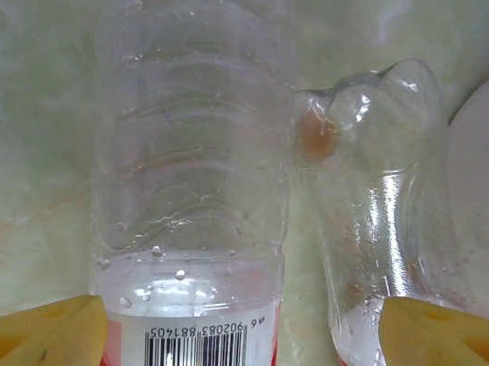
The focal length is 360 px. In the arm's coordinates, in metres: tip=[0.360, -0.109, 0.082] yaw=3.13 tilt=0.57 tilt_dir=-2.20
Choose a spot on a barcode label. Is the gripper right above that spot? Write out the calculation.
Barcode label: at (194, 354)
Spot straight below the gripper: (236, 286)
Error right in the image ≈ -0.012 m
Error up in the image ≈ -0.017 m
Image right, in the arm's axes = (cos(yaw), sin(yaw)) = (cos(3.13), sin(3.13)) = (-1.000, 0.012)
Image up, in the arm's axes = (-sin(yaw), cos(yaw)) = (-0.012, -1.000)
Move = error right · image right + error up · image up = -0.012 · (-1.000, 0.012) + (-0.017) · (-0.012, -1.000) = (0.012, 0.017) m
Target = tip + move = (0.360, -0.109) + (0.012, 0.017) = (0.372, -0.092) m
Distance to move = √(0.012² + 0.017²) = 0.021 m
Lined up (within 0.02 m)? 0.021 ≥ 0.02, so no
